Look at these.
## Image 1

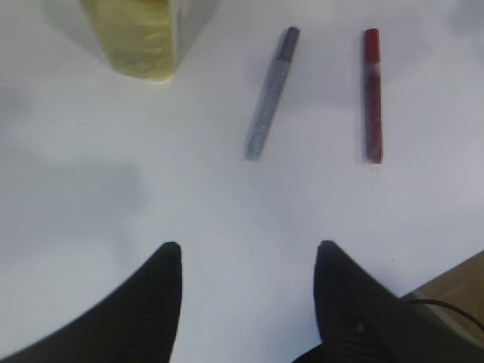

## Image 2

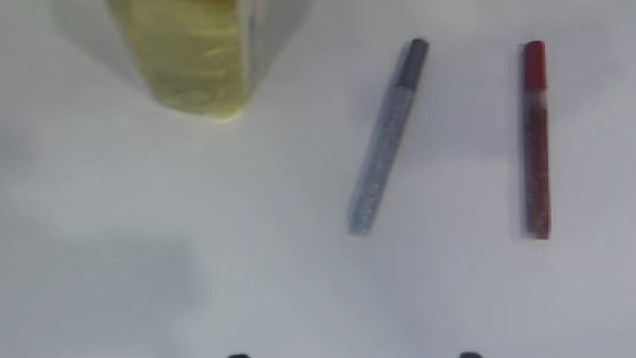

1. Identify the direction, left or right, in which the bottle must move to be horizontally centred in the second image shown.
right
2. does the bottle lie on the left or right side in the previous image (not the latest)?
left
